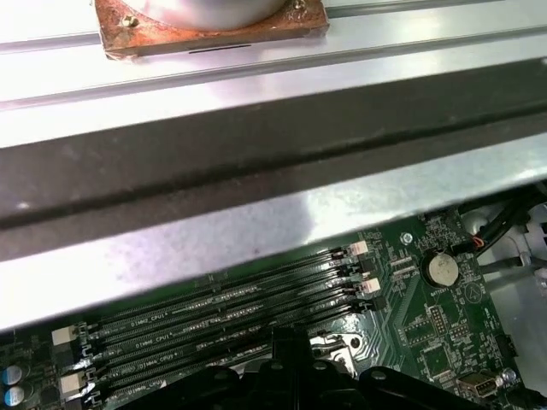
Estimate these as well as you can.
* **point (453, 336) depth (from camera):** 20.0 centimetres.
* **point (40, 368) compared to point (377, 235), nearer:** Point (40, 368).
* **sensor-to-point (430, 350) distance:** 19.5 centimetres.
